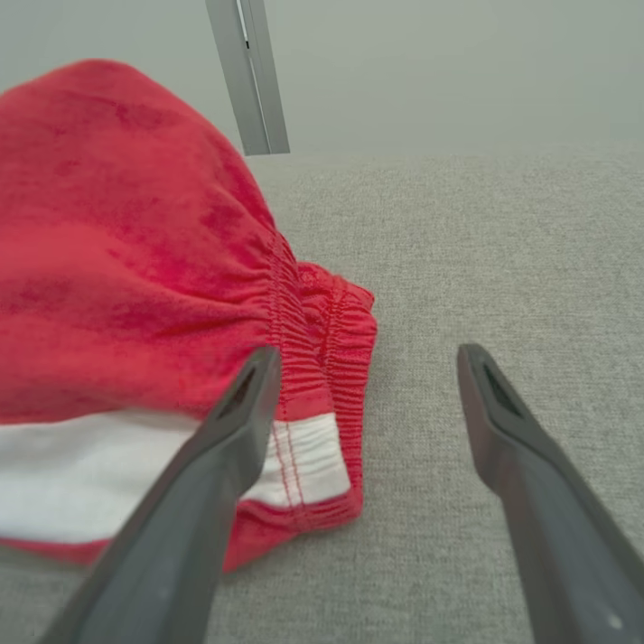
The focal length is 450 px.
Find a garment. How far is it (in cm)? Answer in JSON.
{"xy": [45, 288], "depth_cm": 10.9}
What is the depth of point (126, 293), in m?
0.113
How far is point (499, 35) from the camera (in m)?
0.541
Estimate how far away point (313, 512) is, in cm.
11.8
